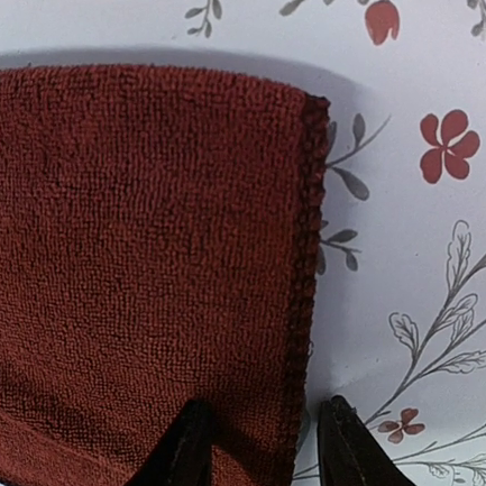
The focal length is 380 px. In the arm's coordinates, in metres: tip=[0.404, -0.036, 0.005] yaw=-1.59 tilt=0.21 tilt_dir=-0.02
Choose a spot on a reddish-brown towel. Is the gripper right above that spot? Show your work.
Reddish-brown towel: at (108, 225)
Going straight down, the gripper lands at: (264, 413)
Offset right in the picture ≈ -0.032 m
Offset up in the picture ≈ 0.054 m
Picture right, in the arm's axes = (cos(yaw), sin(yaw)) = (cos(-1.59), sin(-1.59)) = (-0.019, -1.000)
Picture up, in the arm's axes = (-sin(yaw), cos(yaw)) = (1.000, -0.019)
Move = offset right · picture right + offset up · picture up = -0.032 · (-0.019, -1.000) + 0.054 · (1.000, -0.019) = (0.055, 0.031) m
Goal = tip + move = (0.404, -0.036) + (0.055, 0.031) = (0.459, -0.005) m
Distance to move = √(0.055² + 0.031²) = 0.063 m
Lined up (within 0.02 m)? 0.063 ≥ 0.02, so no
